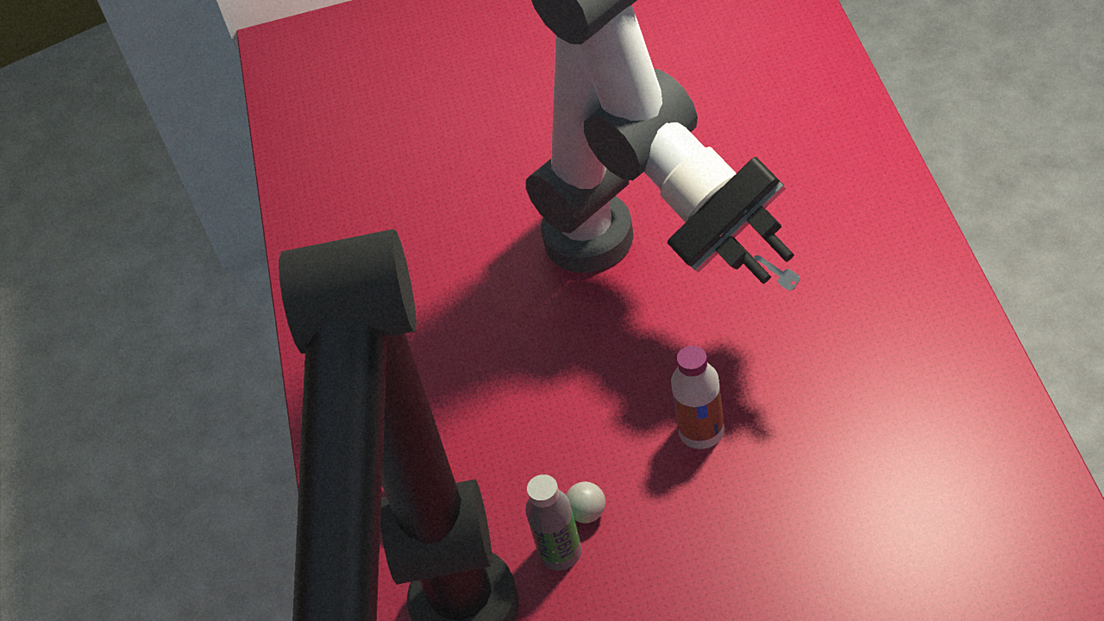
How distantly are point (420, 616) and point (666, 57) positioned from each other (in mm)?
871

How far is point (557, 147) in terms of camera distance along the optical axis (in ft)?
5.822

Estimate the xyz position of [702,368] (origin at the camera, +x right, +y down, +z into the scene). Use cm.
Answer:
(15.3, 5.9, 164.1)

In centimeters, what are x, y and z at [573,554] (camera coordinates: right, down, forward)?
(2.2, 24.9, 164.7)

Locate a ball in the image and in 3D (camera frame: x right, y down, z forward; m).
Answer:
[586,502], at (0.036, 0.198, 1.661)

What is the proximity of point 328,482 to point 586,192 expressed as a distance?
2.248 ft

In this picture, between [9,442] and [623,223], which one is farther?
[9,442]

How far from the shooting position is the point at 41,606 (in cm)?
266.0

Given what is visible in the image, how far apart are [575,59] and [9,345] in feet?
5.887

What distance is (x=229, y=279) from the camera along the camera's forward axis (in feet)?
10.066

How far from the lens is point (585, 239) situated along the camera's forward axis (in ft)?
6.215

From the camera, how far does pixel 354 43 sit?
2.241m

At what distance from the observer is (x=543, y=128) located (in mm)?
2078

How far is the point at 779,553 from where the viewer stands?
1.634 metres

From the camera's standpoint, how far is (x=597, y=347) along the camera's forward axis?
1837mm

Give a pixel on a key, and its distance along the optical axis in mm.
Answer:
[783, 276], 1647 mm

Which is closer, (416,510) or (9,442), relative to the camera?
(416,510)

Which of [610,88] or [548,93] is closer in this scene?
[610,88]

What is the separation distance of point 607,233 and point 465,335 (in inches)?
8.12
